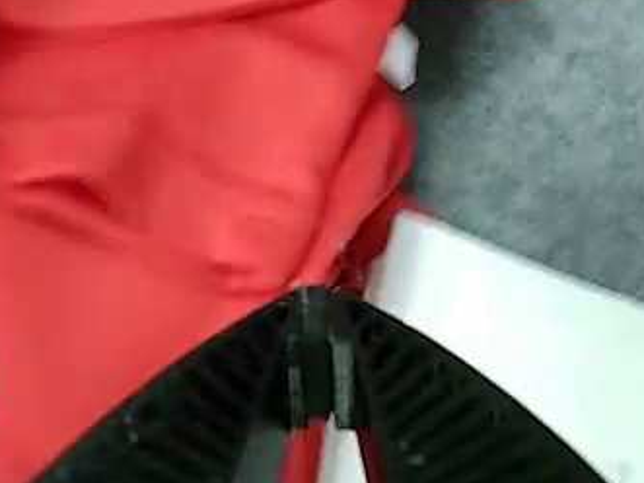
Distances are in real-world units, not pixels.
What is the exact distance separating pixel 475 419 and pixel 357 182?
126 mm

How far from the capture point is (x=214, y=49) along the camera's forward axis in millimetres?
224

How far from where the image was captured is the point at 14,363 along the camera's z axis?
0.217 meters

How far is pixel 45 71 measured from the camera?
222mm

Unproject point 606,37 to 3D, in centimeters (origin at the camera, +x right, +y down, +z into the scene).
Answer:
(8.2, -5.8, 24.7)

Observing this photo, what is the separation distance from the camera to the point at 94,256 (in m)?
0.221

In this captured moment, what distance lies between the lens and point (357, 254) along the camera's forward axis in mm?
240

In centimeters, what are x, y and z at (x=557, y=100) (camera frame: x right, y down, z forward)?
(6.7, -4.0, 24.8)

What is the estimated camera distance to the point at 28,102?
22.1 centimetres

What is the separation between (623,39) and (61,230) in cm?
16.2

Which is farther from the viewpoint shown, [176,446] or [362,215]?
[362,215]

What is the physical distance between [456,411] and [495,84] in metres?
0.162

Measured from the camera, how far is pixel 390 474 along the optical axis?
94 millimetres

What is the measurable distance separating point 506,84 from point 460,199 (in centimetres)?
3.6

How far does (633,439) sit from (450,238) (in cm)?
7.1

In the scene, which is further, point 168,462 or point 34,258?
point 34,258

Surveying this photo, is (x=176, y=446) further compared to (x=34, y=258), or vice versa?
(x=34, y=258)

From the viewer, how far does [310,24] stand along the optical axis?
8.74 inches

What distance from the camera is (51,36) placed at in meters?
0.221

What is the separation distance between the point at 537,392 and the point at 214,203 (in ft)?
0.326

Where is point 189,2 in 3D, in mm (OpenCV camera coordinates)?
(-33, -59, 219)
